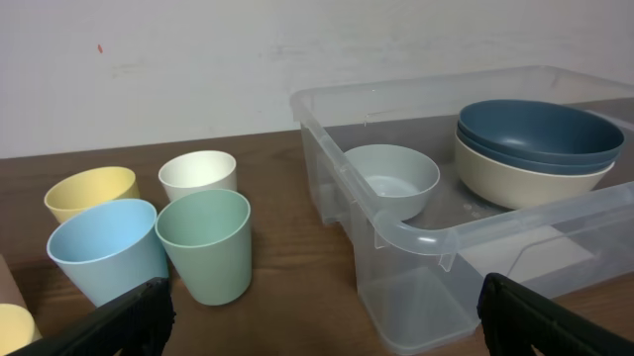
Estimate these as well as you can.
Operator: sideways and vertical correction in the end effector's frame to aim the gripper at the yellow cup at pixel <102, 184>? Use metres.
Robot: The sideways and vertical offset from the gripper's axis to the yellow cup at pixel <102, 184> is 0.228 metres to the left and 0.081 metres down.
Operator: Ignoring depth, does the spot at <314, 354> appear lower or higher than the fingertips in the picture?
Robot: In the picture, the spot at <314, 354> appears lower than the fingertips.
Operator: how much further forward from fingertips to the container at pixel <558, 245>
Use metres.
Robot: The container at pixel <558, 245>: 0.105 metres.
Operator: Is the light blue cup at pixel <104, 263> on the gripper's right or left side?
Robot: That's left.
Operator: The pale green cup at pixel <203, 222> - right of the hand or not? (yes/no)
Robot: no
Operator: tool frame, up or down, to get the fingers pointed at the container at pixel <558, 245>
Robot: In gripper coordinates, the vertical direction toward the container at pixel <558, 245> is down.
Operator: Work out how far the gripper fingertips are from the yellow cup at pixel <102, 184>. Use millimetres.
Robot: My estimate: 332 millimetres.
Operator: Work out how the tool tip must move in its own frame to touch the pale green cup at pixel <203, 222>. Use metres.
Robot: Using the gripper's own axes, the move from the fingertips to the pale green cup at pixel <203, 222> is 0.110 metres to the left, 0.101 metres down and 0.187 metres forward.
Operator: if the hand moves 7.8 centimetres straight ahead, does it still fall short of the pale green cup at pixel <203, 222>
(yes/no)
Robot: yes
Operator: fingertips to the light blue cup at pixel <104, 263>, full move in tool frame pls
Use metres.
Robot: Move 0.155 metres to the left, 0.085 metres down and 0.109 metres forward.
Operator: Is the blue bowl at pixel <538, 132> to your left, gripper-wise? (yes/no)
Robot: no
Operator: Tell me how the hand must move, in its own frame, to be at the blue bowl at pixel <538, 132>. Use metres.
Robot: In the gripper's frame, the offset from the fingertips to the blue bowl at pixel <538, 132> is 0.290 metres to the right, 0.058 metres down and 0.336 metres forward.
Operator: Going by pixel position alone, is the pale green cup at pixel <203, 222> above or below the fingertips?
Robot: In the image, the pale green cup at pixel <203, 222> is above the fingertips.
